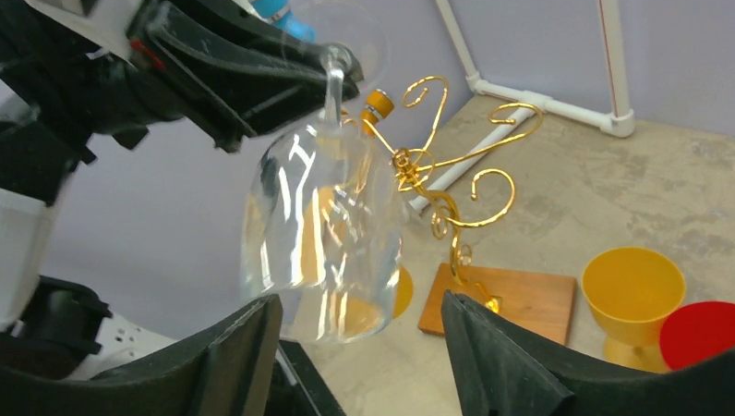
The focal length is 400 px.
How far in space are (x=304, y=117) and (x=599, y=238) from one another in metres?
0.509

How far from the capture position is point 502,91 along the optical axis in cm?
89.1

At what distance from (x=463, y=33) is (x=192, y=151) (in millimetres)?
618

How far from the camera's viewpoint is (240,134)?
28.3 cm

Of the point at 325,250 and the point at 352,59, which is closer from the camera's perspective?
the point at 325,250

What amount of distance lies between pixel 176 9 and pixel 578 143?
69.9 cm

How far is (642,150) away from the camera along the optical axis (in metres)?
0.651

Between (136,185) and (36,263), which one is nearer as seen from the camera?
(36,263)

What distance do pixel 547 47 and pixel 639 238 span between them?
38.6 centimetres

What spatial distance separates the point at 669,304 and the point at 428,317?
1.064 ft

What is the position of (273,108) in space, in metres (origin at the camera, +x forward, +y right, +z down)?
(0.273, -0.064, -0.067)

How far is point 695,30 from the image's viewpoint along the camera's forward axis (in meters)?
0.532

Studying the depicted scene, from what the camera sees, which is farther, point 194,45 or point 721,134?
point 721,134

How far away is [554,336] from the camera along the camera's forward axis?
51.7 centimetres

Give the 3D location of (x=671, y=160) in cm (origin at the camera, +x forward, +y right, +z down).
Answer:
(61.4, 47.1, -7.3)

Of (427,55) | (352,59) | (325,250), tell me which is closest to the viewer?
(325,250)

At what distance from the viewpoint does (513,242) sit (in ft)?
2.168

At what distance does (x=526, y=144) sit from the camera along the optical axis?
78.6cm

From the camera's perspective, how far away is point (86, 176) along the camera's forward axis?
2.109ft

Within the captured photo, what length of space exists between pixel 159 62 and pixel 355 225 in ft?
0.515

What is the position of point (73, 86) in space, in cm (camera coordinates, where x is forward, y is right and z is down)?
(27.5, -20.3, -8.4)

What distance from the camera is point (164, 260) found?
76.0 centimetres

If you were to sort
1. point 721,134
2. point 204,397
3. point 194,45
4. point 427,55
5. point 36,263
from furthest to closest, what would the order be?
1. point 427,55
2. point 721,134
3. point 36,263
4. point 194,45
5. point 204,397
